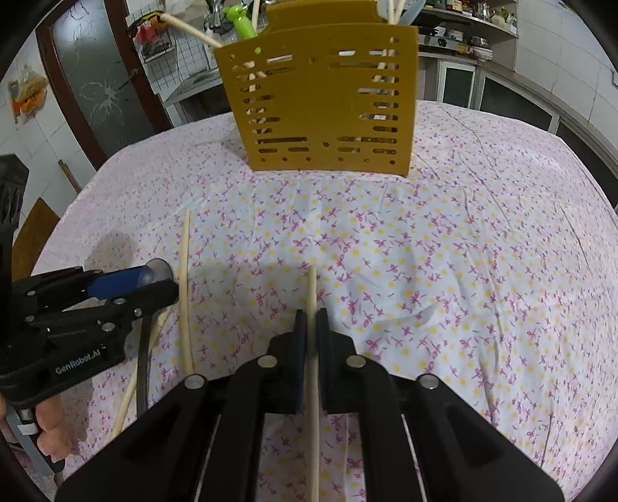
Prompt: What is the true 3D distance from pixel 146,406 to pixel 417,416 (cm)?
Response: Estimated: 16cm.

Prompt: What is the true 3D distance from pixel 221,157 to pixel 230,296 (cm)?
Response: Estimated: 18cm.

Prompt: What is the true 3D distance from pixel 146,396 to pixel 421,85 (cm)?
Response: Estimated: 140cm.

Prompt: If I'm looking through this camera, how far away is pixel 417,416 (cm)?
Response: 5cm.

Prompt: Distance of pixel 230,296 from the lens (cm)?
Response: The camera is 14cm from pixel 230,296.

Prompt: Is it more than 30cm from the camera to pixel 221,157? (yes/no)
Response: no

